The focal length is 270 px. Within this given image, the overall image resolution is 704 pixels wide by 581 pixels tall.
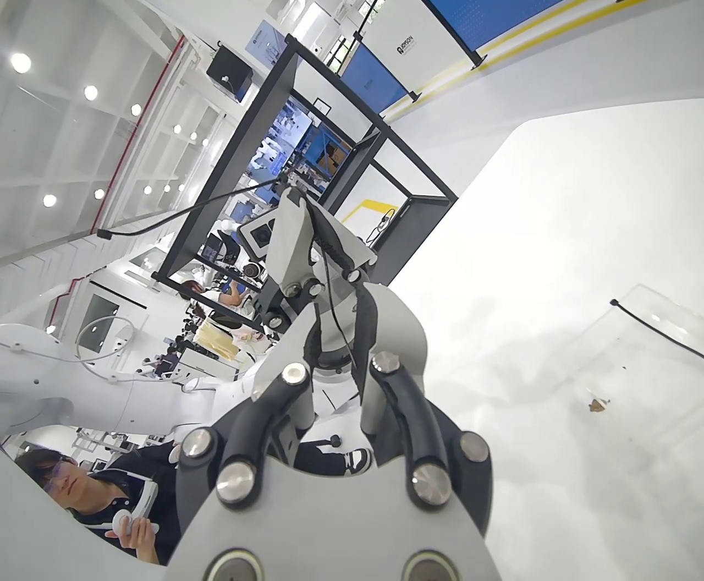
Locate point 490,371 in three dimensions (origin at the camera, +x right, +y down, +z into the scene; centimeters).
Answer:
(17.9, 10.0, 31.1)

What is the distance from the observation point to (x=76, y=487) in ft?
2.42

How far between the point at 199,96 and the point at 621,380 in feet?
18.33

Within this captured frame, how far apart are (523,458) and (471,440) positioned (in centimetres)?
25.5

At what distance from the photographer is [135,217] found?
4.43 metres

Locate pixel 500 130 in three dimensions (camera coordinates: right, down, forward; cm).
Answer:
(96.7, -95.9, 151.5)

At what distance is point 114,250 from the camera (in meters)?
4.06

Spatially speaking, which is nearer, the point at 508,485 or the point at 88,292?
the point at 508,485

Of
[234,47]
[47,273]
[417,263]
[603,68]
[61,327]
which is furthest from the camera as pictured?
[61,327]

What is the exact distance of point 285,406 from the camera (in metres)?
0.08

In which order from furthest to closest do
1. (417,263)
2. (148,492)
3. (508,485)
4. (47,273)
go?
(47,273), (148,492), (417,263), (508,485)

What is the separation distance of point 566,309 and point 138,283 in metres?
5.33

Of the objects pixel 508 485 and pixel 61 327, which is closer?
pixel 508 485

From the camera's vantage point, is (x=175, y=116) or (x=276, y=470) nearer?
(x=276, y=470)

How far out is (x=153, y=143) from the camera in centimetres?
372.8

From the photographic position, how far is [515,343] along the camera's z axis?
0.996 feet

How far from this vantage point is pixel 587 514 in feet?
0.60

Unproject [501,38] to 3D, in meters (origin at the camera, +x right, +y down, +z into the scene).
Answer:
(1.414, -2.199, 2.077)

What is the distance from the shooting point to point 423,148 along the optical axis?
229.3 centimetres

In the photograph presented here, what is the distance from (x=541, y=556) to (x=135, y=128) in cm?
494.6

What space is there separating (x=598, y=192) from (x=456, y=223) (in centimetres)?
22.5

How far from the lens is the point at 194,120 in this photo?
4.36 m

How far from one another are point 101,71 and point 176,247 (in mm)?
3202
